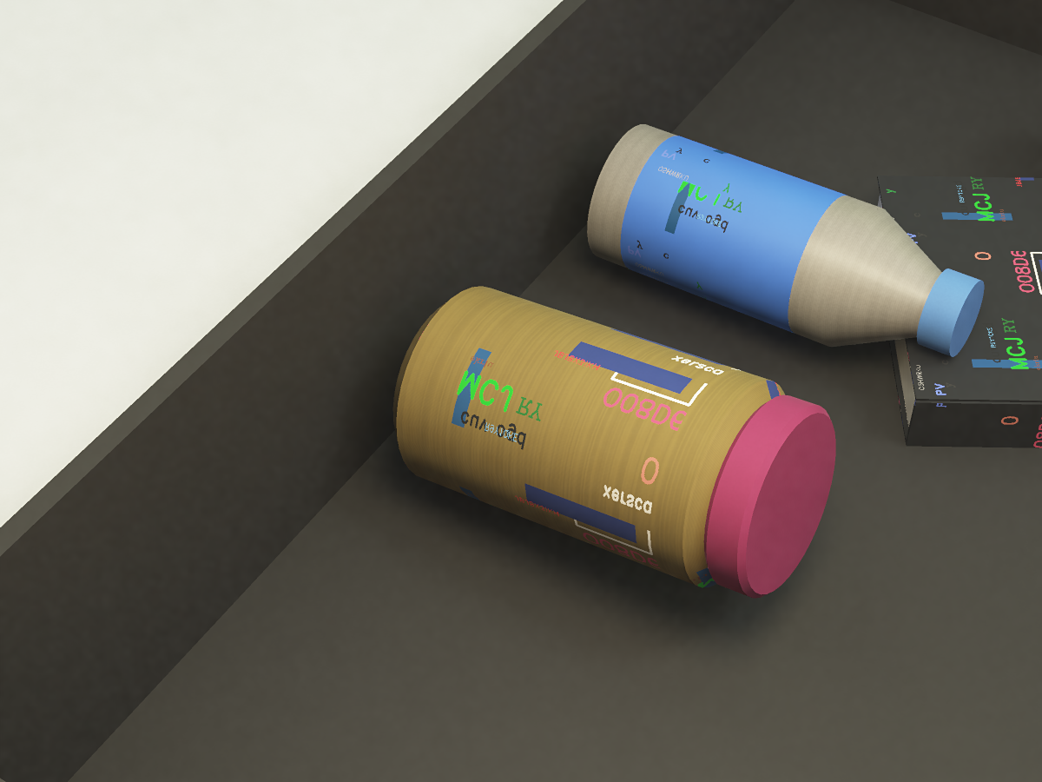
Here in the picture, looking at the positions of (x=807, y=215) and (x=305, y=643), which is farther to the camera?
(x=807, y=215)

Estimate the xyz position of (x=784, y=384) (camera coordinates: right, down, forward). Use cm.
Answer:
(10.1, -0.2, 76.7)

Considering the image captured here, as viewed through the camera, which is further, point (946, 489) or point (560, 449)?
point (946, 489)

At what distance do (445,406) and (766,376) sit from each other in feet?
0.512

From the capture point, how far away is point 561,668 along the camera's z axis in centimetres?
67.5

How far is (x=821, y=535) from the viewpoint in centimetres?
71.6

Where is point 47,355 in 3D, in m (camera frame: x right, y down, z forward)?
(-0.184, -0.014, 0.777)

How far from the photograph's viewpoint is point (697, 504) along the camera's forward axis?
626 millimetres

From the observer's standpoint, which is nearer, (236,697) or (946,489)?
(236,697)

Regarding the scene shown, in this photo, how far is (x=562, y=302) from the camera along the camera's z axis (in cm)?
79.6

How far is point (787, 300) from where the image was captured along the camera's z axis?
74.0 centimetres

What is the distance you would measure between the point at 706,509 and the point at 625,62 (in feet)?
0.776

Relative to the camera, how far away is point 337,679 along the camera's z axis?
26.41 inches

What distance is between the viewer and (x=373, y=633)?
68.4cm

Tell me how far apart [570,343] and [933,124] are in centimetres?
28.6

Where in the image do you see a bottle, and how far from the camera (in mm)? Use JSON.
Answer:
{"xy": [773, 246], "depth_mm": 737}

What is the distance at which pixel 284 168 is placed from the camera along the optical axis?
85.5 cm

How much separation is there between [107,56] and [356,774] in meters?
0.402
